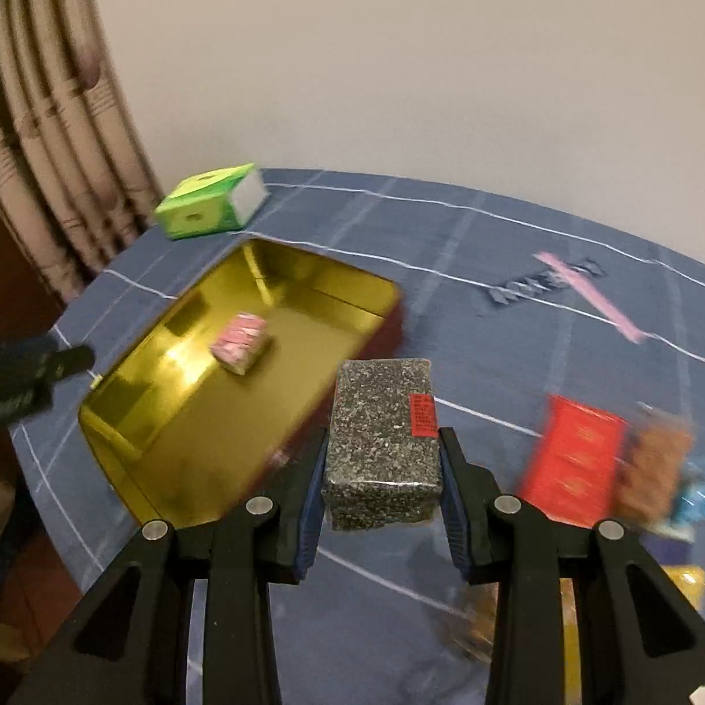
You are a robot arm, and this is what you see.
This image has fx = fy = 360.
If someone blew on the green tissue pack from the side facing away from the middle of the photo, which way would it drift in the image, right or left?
right
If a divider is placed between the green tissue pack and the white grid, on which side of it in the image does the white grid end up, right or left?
right
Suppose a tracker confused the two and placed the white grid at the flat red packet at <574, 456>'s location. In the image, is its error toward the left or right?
right
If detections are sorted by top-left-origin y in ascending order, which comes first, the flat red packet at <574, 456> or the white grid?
the flat red packet
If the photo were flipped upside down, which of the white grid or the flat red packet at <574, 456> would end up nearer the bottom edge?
the flat red packet
